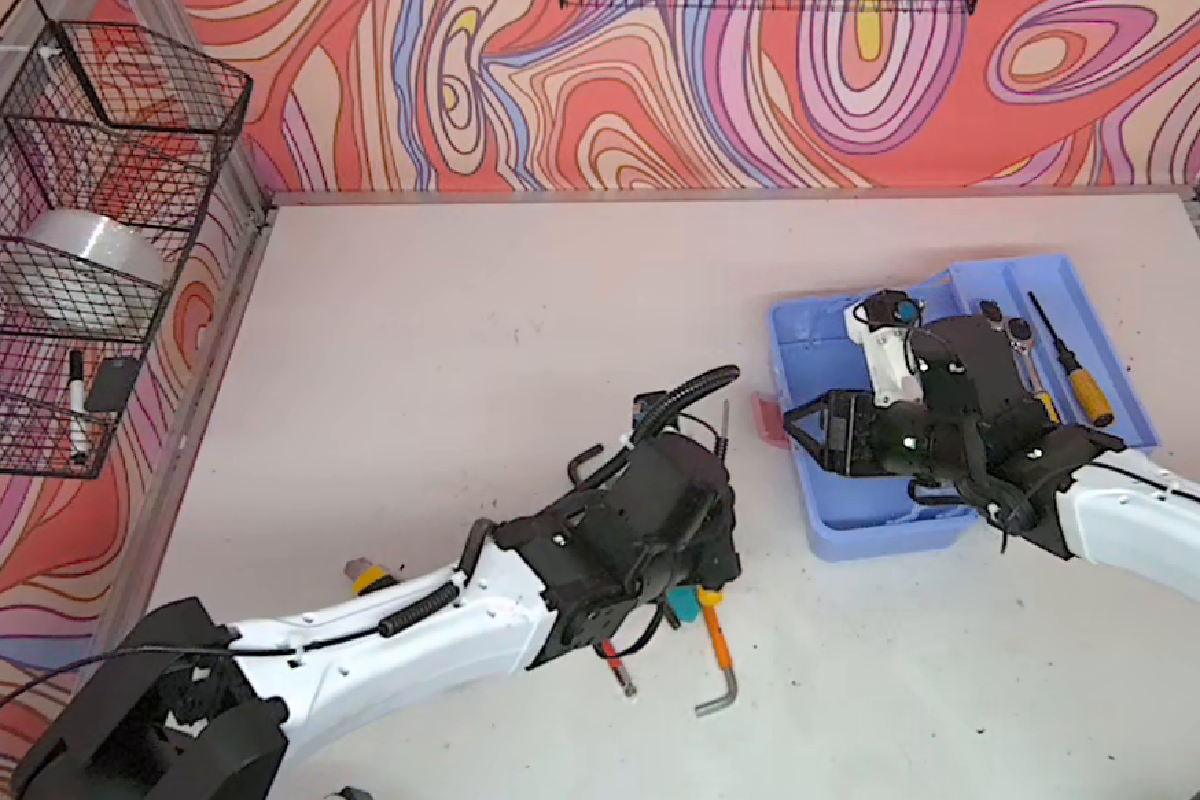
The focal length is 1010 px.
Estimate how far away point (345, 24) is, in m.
1.089
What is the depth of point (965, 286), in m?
0.997
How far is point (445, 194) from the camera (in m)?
1.263
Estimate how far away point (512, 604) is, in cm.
56.4
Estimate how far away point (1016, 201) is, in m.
1.274
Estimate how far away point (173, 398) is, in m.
1.085
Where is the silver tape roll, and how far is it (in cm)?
(94, 233), 75.5 cm
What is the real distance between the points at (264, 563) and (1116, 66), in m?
1.045
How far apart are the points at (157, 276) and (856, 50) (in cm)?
74.6
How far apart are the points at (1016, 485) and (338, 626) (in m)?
0.416
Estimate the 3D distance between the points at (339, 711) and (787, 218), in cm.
88.2
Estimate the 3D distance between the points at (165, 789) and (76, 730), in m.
0.061
